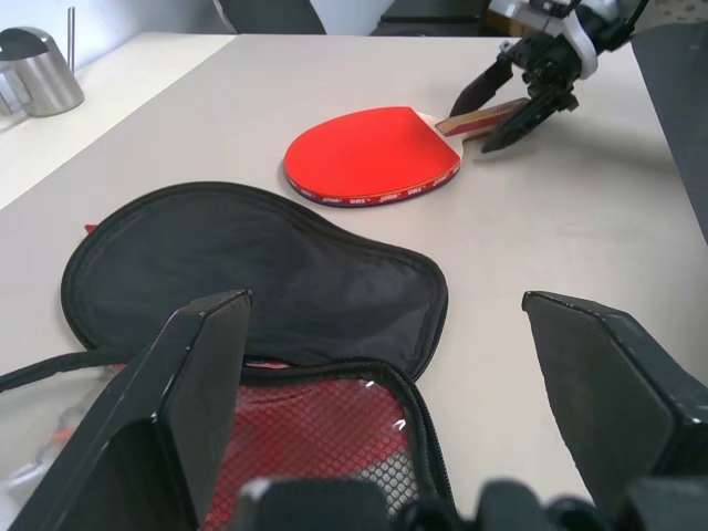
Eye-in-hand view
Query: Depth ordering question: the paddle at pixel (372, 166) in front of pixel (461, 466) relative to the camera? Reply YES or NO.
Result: NO.
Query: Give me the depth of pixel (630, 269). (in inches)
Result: It's roughly 11.5 in from the lens.
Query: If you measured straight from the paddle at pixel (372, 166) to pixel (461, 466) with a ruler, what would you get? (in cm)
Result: The distance is about 26.4 cm.
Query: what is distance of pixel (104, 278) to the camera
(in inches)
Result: About 12.3 in from the camera.
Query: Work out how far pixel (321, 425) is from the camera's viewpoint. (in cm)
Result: Somewhere near 21.4 cm.
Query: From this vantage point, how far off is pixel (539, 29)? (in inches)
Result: The camera is 14.2 in from pixel (539, 29).
